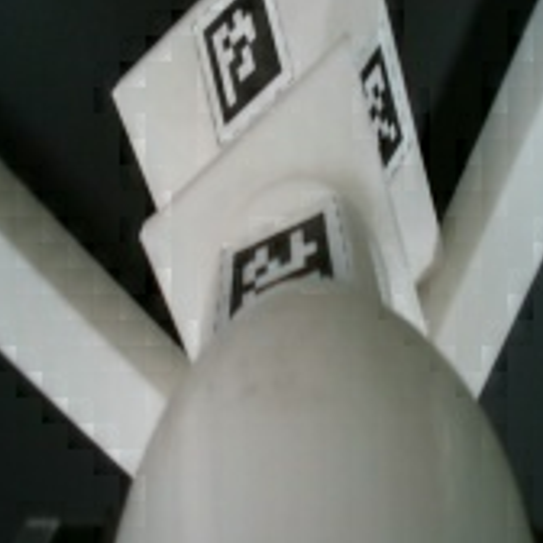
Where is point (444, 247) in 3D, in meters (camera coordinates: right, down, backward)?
(0.064, -0.005, -0.188)

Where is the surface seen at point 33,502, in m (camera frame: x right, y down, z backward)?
(-0.098, 0.054, -0.212)

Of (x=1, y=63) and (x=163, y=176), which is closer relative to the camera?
(x=163, y=176)

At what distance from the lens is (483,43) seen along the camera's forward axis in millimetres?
189

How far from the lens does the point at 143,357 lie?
17.9 centimetres

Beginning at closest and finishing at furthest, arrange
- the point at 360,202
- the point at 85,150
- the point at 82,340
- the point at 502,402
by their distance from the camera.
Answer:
the point at 360,202, the point at 82,340, the point at 85,150, the point at 502,402

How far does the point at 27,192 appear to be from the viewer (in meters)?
0.191

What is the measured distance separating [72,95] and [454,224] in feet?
0.465

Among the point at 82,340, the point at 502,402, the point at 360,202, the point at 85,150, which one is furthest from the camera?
the point at 502,402

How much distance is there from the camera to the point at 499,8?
7.36 inches

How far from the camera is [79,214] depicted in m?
0.194

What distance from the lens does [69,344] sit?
0.555 ft

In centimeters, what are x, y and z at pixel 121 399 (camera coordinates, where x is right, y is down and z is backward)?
(-5.0, 2.4, -17.2)

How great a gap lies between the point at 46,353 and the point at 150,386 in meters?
0.034

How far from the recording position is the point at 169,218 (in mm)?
149

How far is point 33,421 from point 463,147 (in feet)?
0.589

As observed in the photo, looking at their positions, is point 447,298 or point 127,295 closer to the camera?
point 447,298

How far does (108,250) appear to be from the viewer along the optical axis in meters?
0.196

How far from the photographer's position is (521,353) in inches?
8.21

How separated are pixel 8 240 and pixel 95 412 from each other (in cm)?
4.1

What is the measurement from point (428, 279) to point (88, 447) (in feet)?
0.459

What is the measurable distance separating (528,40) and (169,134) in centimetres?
12.8

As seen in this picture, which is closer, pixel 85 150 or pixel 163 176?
pixel 163 176
